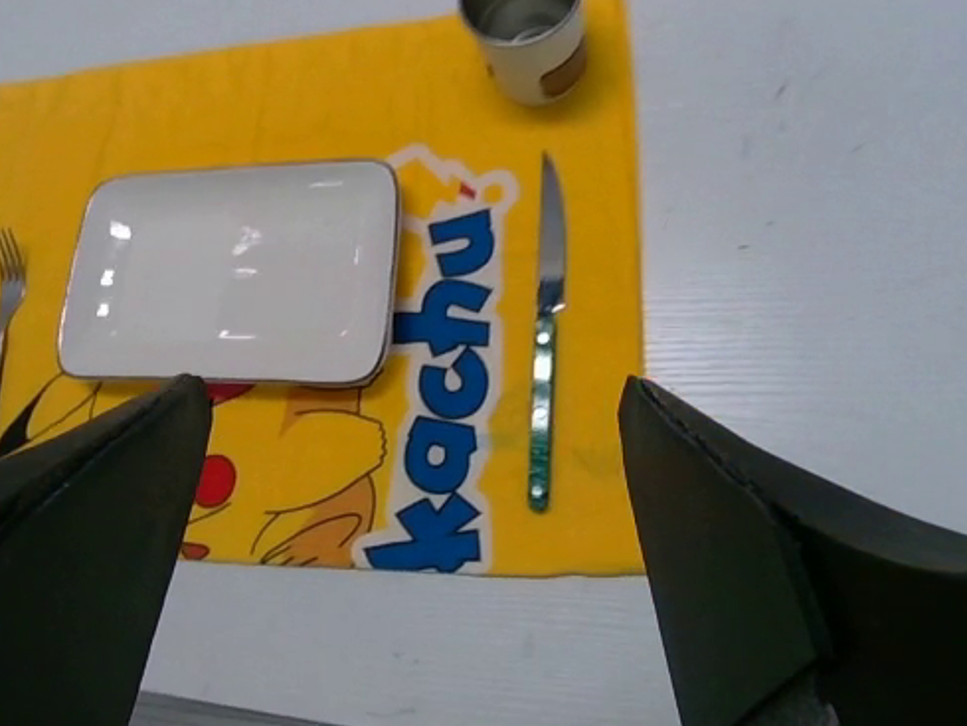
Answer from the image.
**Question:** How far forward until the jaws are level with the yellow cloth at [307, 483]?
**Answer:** 14.7 cm

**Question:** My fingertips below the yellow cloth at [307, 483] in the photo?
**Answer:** no

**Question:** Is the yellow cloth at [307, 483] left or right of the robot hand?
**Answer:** left

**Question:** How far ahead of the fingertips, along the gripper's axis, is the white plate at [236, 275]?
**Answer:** 27.5 cm

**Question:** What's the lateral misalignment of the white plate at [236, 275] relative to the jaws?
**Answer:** left: 14.1 cm

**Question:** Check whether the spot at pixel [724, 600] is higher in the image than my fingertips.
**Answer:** no

